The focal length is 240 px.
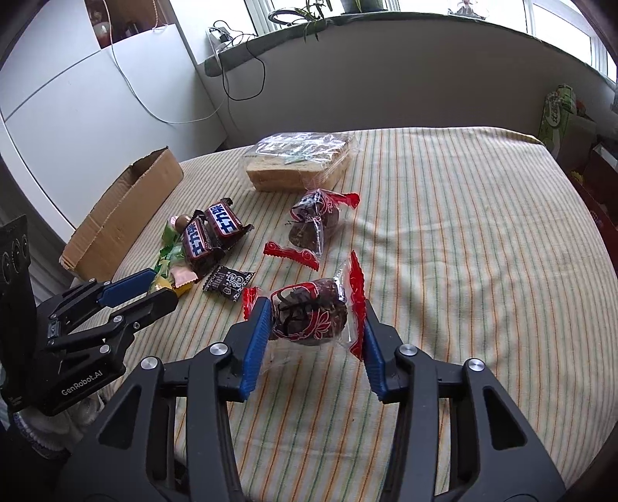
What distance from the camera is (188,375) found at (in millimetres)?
63

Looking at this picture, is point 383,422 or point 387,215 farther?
point 387,215

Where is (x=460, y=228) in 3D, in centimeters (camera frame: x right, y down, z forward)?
(12.3, -1.3, 16.8)

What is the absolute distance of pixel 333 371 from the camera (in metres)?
0.13

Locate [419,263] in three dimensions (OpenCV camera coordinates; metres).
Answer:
(0.079, 0.014, 0.160)

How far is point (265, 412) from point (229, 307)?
0.288 feet

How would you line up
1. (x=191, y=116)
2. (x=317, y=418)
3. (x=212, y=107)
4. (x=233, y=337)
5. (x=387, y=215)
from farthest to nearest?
1. (x=212, y=107)
2. (x=191, y=116)
3. (x=387, y=215)
4. (x=317, y=418)
5. (x=233, y=337)

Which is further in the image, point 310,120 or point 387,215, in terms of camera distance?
point 310,120

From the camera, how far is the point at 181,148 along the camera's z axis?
61.1cm

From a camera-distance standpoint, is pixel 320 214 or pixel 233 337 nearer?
pixel 233 337

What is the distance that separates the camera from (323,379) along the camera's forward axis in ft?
0.42

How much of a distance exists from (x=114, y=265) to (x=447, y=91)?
2.720 ft

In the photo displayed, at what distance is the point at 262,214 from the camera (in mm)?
243

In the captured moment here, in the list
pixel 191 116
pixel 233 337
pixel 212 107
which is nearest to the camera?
pixel 233 337

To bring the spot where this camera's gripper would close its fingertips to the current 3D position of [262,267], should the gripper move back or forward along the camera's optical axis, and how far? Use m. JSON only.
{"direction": "forward", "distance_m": 0.069}

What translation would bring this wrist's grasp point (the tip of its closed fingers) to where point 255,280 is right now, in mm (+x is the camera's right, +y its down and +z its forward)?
(-46, -7, 61)

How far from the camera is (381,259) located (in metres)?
0.17

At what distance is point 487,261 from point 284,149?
0.23 m

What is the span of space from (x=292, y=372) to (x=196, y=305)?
4.21 inches

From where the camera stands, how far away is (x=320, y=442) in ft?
0.34

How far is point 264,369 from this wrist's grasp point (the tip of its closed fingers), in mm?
57

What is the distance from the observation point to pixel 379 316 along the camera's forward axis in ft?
0.47

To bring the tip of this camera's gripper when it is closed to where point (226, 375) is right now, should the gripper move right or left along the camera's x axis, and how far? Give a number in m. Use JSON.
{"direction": "left", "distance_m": 0.030}

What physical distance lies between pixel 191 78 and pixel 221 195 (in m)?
0.63

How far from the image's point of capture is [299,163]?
230mm

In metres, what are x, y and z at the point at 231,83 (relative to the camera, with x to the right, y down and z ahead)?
(-0.255, -0.519, 0.614)

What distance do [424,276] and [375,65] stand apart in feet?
2.00
